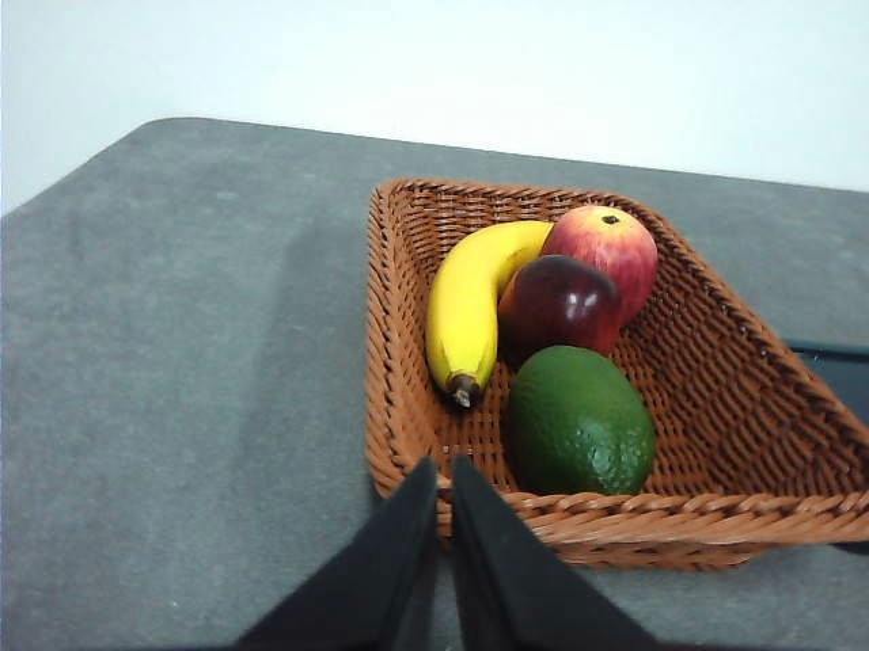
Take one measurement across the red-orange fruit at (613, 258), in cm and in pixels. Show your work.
True span ~ 6.5 cm
Endpoints: (566, 214), (650, 292)
Span in the image = sqrt((650 - 566)**2 + (292 - 214)**2) = 115 px
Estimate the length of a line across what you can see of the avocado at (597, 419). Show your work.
True span ~ 6.0 cm
Endpoints: (504, 418), (651, 421)
Span in the image = sqrt((651 - 504)**2 + (421 - 418)**2) = 147 px
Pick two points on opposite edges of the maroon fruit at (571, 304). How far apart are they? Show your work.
True span ~ 6.1 cm
Endpoints: (498, 315), (620, 298)
Span in the image = sqrt((620 - 498)**2 + (315 - 298)**2) = 123 px
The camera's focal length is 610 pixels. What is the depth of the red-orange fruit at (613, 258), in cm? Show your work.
Distance from the camera = focal length * true span / span in the image = 610 * 6.5 / 115 = 34.5 cm
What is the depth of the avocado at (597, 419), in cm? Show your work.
Distance from the camera = focal length * true span / span in the image = 610 * 6.0 / 147 = 24.9 cm
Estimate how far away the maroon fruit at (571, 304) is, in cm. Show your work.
Distance from the camera = focal length * true span / span in the image = 610 * 6.1 / 123 = 30.3 cm
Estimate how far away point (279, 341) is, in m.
0.34
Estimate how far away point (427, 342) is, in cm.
30.6
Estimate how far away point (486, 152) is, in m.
0.69
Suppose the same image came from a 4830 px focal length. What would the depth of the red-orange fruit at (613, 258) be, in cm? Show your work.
Distance from the camera = focal length * true span / span in the image = 4830 * 6.5 / 115 = 273.0 cm
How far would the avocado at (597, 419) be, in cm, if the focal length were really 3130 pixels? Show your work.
Distance from the camera = focal length * true span / span in the image = 3130 * 6.0 / 147 = 127.8 cm
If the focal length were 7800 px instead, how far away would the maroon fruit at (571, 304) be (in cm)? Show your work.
Distance from the camera = focal length * true span / span in the image = 7800 * 6.1 / 123 = 386.8 cm
